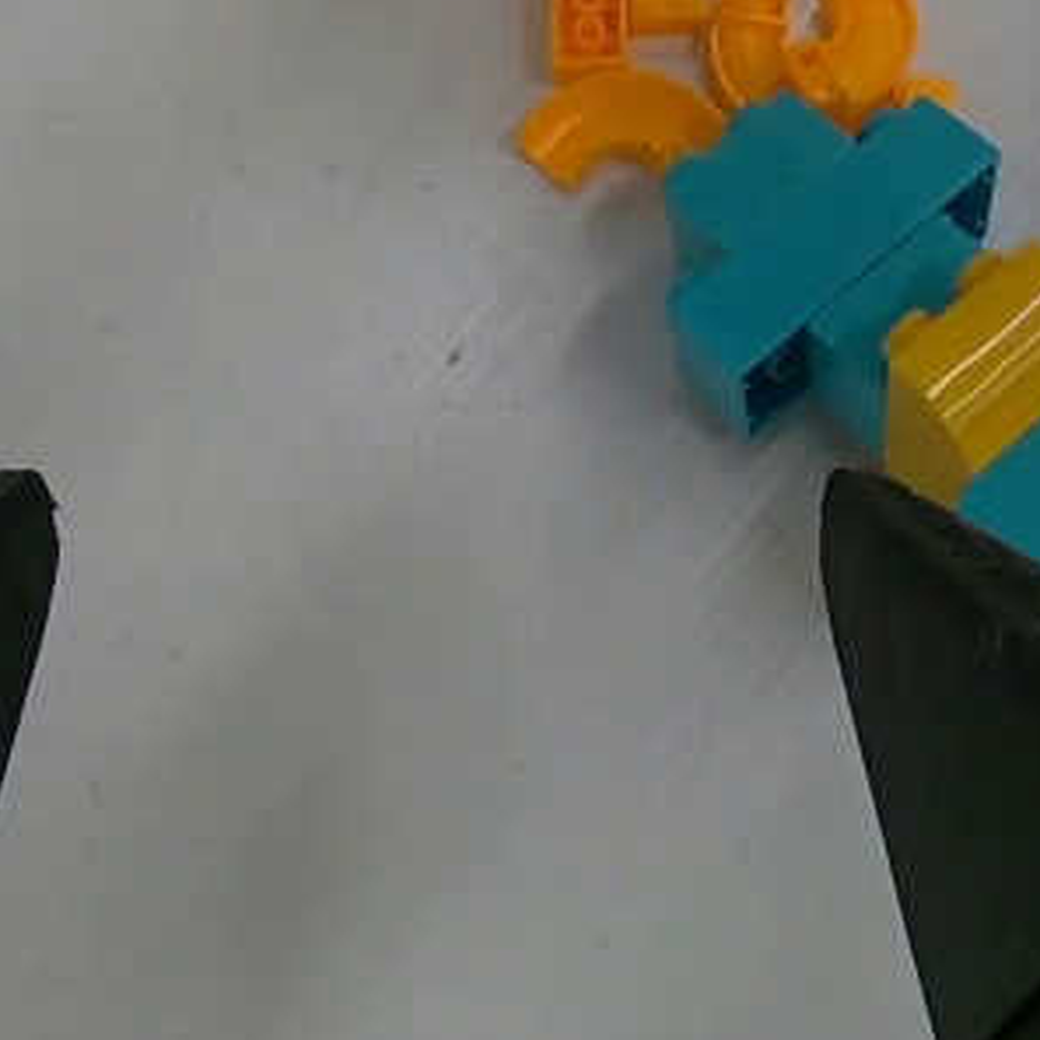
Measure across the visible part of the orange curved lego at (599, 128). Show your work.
Real span ≈ 4.0 cm
Edge pixels: (519, 148), (710, 102)
Span in the image = √((710 - 519)² + (148 - 102)²) = 196 px
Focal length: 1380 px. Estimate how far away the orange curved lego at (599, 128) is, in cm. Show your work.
Distance from the camera = focal length · real span / span in the image = 1380 · 4.0 / 196 = 28.2 cm
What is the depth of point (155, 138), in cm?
29.7
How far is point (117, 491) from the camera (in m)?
0.280
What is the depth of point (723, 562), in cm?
26.8
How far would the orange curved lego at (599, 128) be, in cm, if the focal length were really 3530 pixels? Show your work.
Distance from the camera = focal length · real span / span in the image = 3530 · 4.0 / 196 = 72.0 cm
